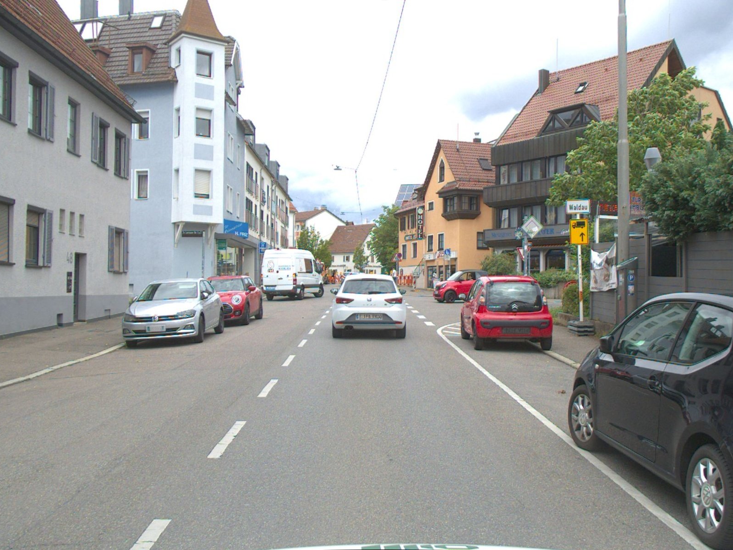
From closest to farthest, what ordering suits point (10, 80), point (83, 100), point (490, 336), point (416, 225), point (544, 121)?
point (490, 336) < point (10, 80) < point (83, 100) < point (544, 121) < point (416, 225)

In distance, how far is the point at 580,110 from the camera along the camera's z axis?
46.0 metres

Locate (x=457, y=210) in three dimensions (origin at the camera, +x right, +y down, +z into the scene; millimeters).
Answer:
(7086, -4749, 57072)

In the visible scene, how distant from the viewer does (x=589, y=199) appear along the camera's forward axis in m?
18.0

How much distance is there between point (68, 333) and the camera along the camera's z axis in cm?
1915

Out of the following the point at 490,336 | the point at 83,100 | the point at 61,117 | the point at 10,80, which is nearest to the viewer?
the point at 490,336

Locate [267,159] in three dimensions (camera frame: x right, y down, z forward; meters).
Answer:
(-10.03, -11.14, 75.17)

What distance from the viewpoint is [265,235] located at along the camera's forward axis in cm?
7317

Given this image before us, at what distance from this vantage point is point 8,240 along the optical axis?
17441mm

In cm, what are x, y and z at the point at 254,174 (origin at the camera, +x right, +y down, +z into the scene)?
(-974, -835, 6492)

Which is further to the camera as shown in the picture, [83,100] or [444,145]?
[444,145]

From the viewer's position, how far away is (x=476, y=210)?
2278 inches

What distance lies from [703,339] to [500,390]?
17.0 feet

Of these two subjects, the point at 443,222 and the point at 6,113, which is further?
the point at 443,222

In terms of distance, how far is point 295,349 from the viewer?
1471 cm

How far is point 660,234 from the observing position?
1423 centimetres

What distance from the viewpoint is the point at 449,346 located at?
15558 mm

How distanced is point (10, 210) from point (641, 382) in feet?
51.5

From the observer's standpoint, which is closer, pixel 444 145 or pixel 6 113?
pixel 6 113

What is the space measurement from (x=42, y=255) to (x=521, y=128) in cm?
3842

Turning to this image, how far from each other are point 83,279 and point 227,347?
8.86m

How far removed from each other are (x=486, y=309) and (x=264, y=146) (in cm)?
6045

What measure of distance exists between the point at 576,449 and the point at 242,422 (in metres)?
3.30
